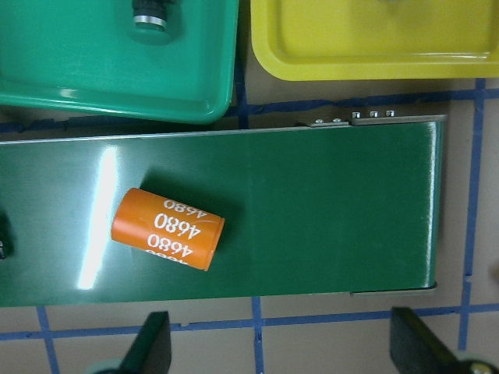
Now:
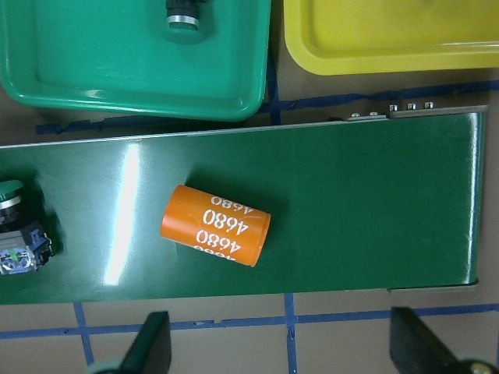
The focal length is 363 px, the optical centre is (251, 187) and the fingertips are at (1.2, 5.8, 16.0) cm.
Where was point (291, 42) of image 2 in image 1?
[258, 47]
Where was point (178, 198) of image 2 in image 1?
[130, 201]
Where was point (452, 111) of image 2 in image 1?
[412, 119]
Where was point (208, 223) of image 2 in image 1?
[160, 227]
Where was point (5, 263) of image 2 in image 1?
out of view
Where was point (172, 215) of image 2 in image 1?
[123, 218]
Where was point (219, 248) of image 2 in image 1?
[171, 252]
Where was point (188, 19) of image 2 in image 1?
[155, 20]
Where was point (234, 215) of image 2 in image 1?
[186, 219]
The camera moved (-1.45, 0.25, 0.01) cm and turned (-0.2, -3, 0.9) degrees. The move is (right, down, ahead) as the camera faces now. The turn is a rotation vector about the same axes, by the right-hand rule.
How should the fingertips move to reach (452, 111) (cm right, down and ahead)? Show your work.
In image 1: (412, 119)
Lens distortion: small
Without the rotation = (412, 119) rotated by (0.2, 3, -0.9) degrees = (434, 113)
Parallax in x = 434 − 452 = -18 px
Pixels from centre = 434 − 251 = 183 px
Depth = (focal length × move right − pixels from centre × move ahead) / parallax = (363 × (-1.45) − 183 × 0.01) / (-18) = (-526.35 − 1.83) / (-18) = -528.18 / (-18) = 29.3 cm
Right of the camera = (x − centre x) × depth / focal length = (452 − 251) × 29.3 / 363 = 16.2 cm
Down from the camera = (y − centre y) × depth / focal length = (111 − 187) × 29.3 / 363 = -6.1 cm
Offset = (right, down, depth) − fingertips = (16.2, -6.1, 29.3) − (1.2, 5.8, 16.0) = (15.0, -11.9, 13.3) cm
Between the fingers? no
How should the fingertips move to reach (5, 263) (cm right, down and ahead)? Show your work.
In image 1: out of view, so can't triangulate
Depth by eye ≈ 30.6 cm
Right of the camera ≈ -20.9 cm
Down from the camera ≈ 6.5 cm
Offset = (right, down, depth) − fingertips = (-20.9, 6.5, 30.6) − (1.2, 5.8, 16.0) = (-22.1, 0.7, 14.6) cm
Between the fingers? no
